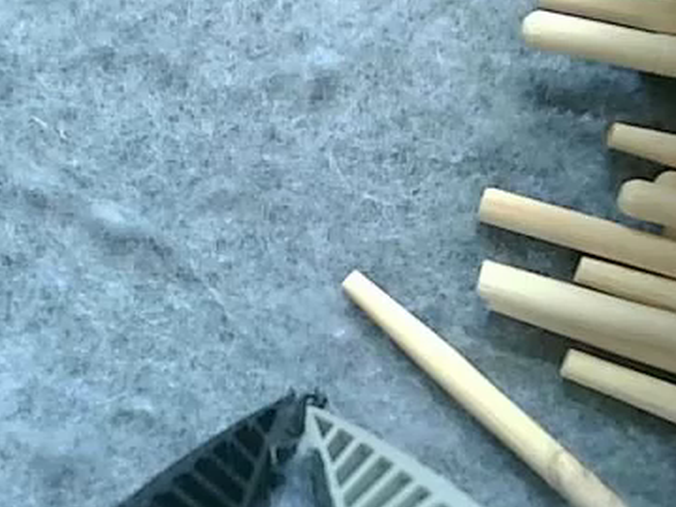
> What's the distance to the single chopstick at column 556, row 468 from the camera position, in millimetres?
Around 126 millimetres
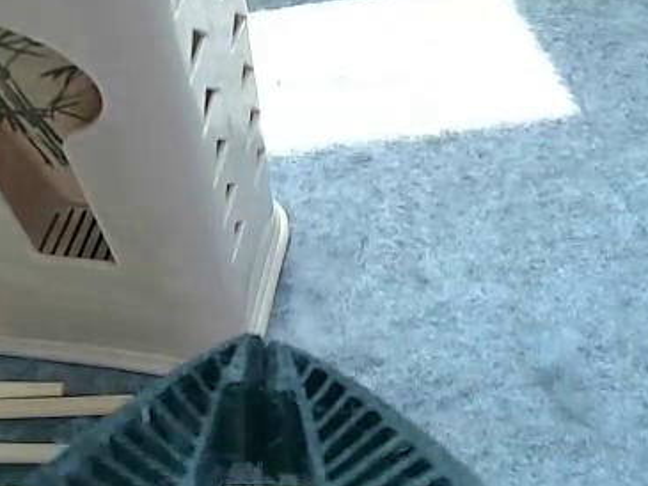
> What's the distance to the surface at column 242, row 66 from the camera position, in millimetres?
Around 200 millimetres
